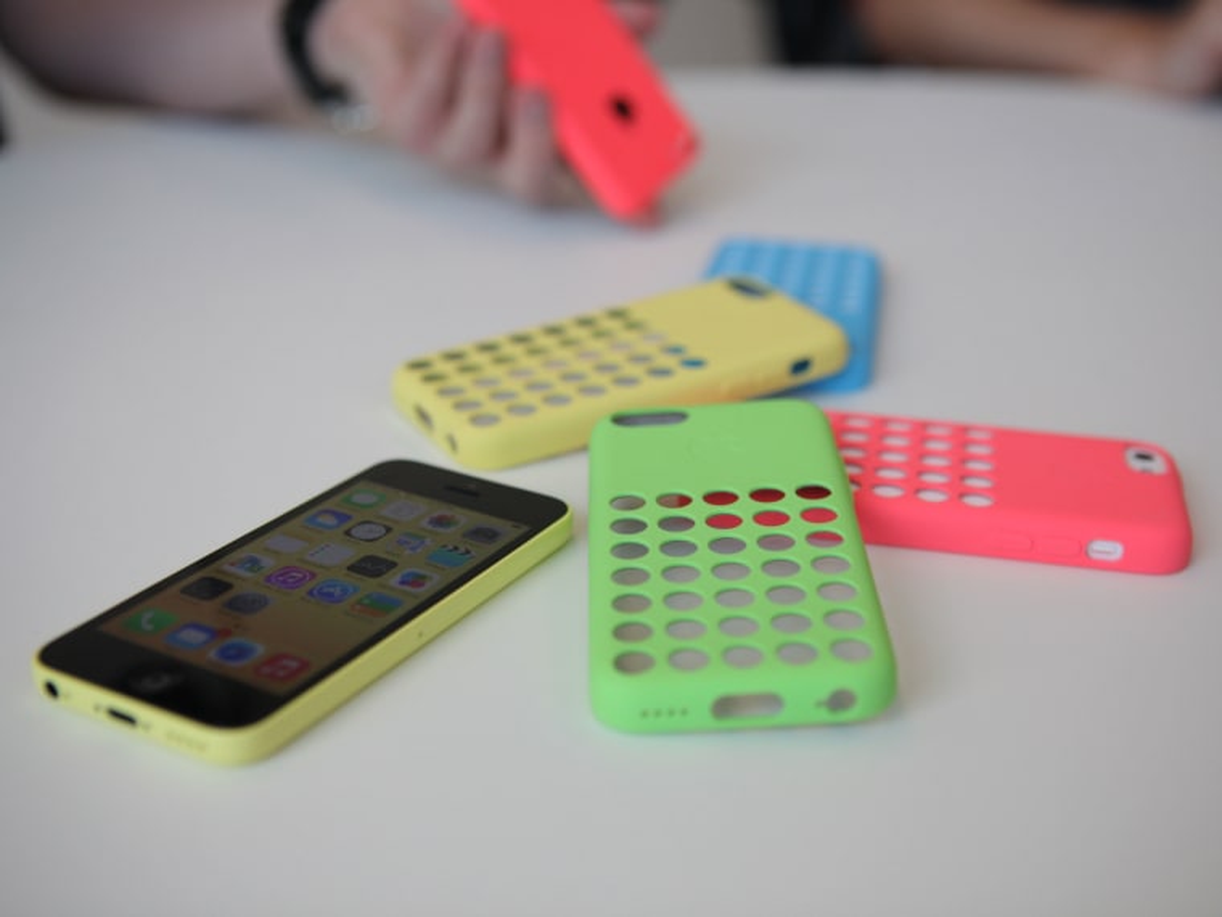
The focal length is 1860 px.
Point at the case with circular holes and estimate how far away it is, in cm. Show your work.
Location: (615, 369)
Endpoints: (405, 414), (833, 324)
Size in pixels = √((833 − 405)² + (414 − 324)²) = 437 px
Physical size ≈ 12.4 cm
Distance from the camera = focal length × physical size / size in pixels = 1860 × 12.4 / 437 = 52.8 cm
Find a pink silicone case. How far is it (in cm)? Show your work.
Location: (1016, 494)
Endpoints: (846, 465), (1190, 526)
Size in pixels = √((1190 − 846)² + (526 − 465)²) = 349 px
Physical size ≈ 8.8 cm
Distance from the camera = focal length × physical size / size in pixels = 1860 × 8.8 / 349 = 46.9 cm
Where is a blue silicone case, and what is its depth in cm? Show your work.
Location: (819, 290)
Endpoints: (732, 237), (873, 340)
Size in pixels = √((873 − 732)² + (340 − 237)²) = 175 px
Physical size ≈ 5.7 cm
Distance from the camera = focal length × physical size / size in pixels = 1860 × 5.7 / 175 = 60.6 cm
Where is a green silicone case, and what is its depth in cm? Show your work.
Location: (729, 573)
Endpoints: (674, 409), (780, 724)
Size in pixels = √((780 − 674)² + (724 − 409)²) = 332 px
Physical size ≈ 7.8 cm
Distance from the camera = focal length × physical size / size in pixels = 1860 × 7.8 / 332 = 43.7 cm
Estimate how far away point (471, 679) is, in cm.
42.7
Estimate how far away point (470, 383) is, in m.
0.523
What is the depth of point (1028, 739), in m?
0.411
